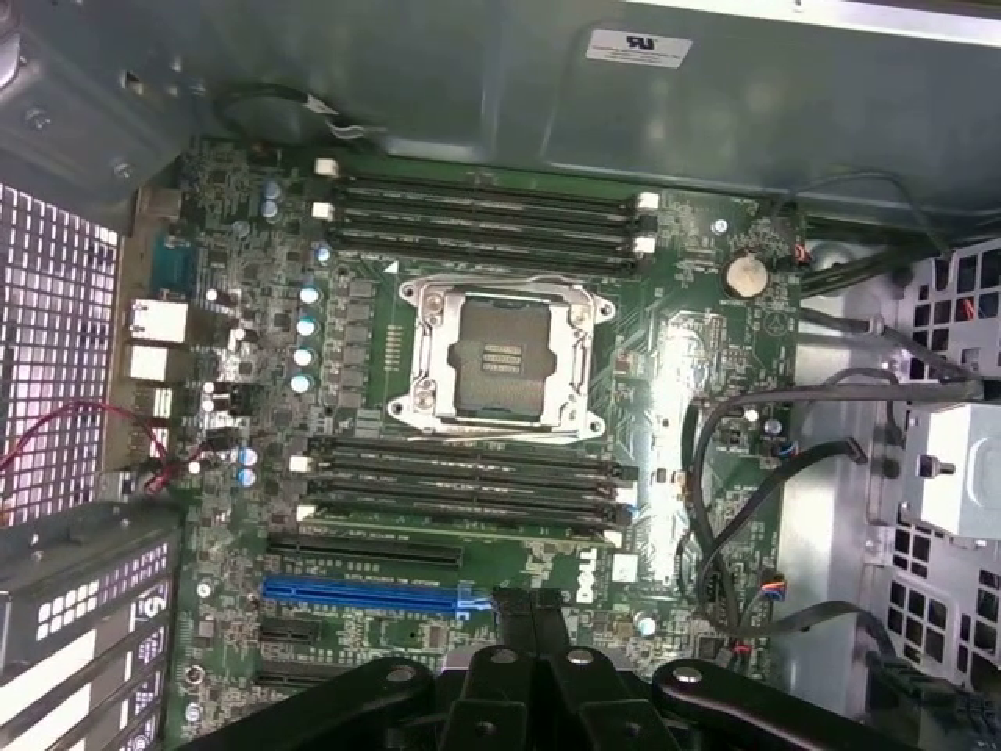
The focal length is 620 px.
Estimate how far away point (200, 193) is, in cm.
29.3
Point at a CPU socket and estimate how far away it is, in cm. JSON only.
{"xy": [502, 344], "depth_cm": 29.4}
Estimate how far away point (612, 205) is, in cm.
29.5
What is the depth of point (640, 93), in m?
0.217
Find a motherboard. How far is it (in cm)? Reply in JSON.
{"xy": [454, 360], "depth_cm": 29.3}
